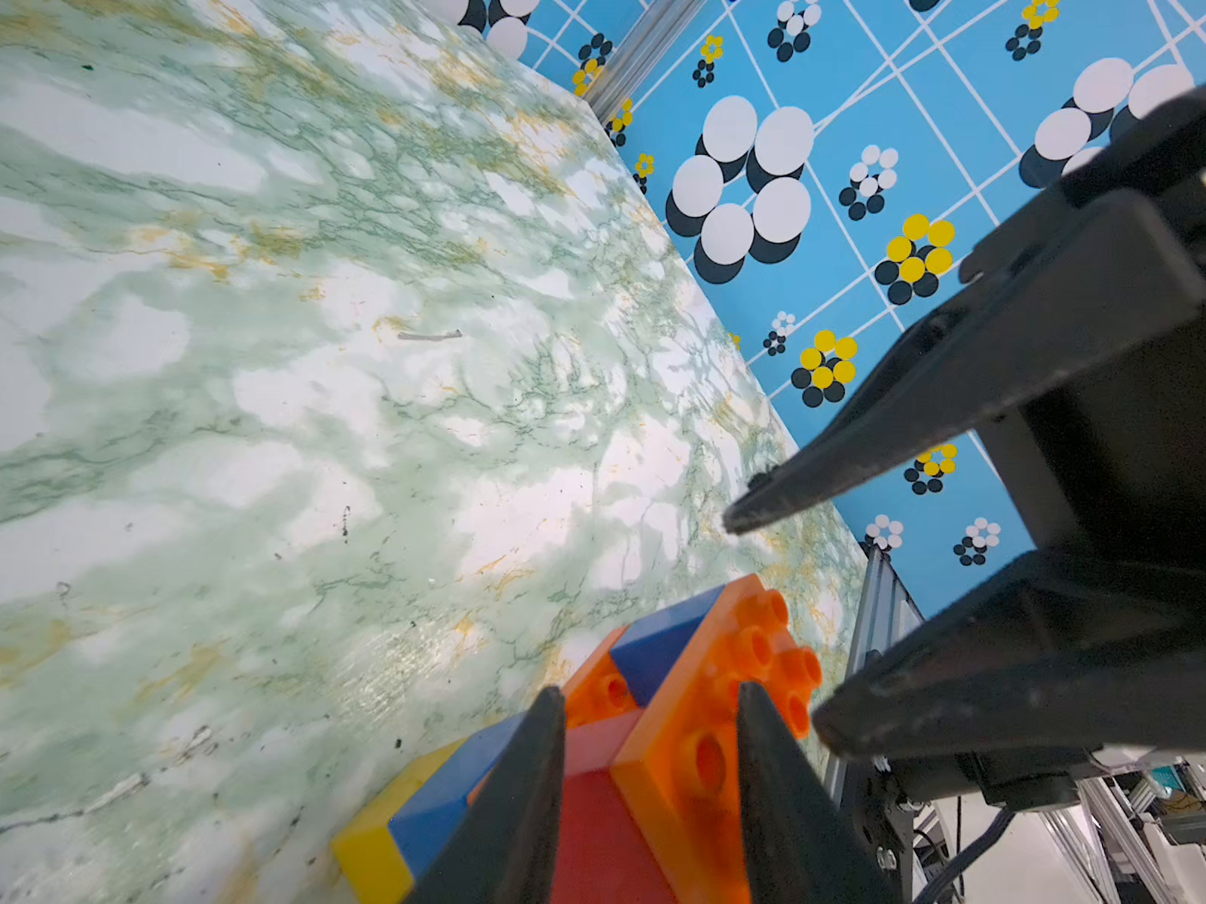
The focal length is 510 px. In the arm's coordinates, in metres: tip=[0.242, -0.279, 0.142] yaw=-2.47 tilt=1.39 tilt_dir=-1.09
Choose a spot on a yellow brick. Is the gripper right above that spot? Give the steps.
Yellow brick: at (367, 852)
Where the gripper would land: (639, 710)
Error right in the image ~ 0.000 m
Error up in the image ~ -0.006 m
Image right, in the arm's axes = (cos(yaw), sin(yaw)) = (cos(-2.47), sin(-2.47)) = (-0.783, -0.622)
Image up, in the arm's axes = (-sin(yaw), cos(yaw)) = (0.622, -0.783)
Move = error right * image right + error up * image up = 0.000 * (-0.783, -0.622) + (-0.006) * (0.622, -0.783) = (-0.004, 0.005) m
Target = tip + move = (0.242, -0.279) + (-0.004, 0.005) = (0.238, -0.274) m
Distance to move = sqrt((-0.004)**2 + 0.005**2) = 0.006 m
Lined up (within 0.02 m)? 0.006 < 0.02, so yes
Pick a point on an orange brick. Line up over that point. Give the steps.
Orange brick: at (673, 770)
Where the gripper would land: (639, 710)
Error right in the image ~ 0.003 m
Error up in the image ~ -0.010 m
Image right, in the arm's axes = (cos(yaw), sin(yaw)) = (cos(-2.47), sin(-2.47)) = (-0.783, -0.622)
Image up, in the arm's axes = (-sin(yaw), cos(yaw)) = (0.622, -0.783)
Move = error right * image right + error up * image up = 0.003 * (-0.783, -0.622) + (-0.010) * (0.622, -0.783) = (-0.009, 0.006) m
Target = tip + move = (0.242, -0.279) + (-0.009, 0.006) = (0.233, -0.273) m
Distance to move = sqrt((-0.009)**2 + 0.006**2) = 0.011 m
Already lined up (within 0.02 m)? 0.011 < 0.02, so yes
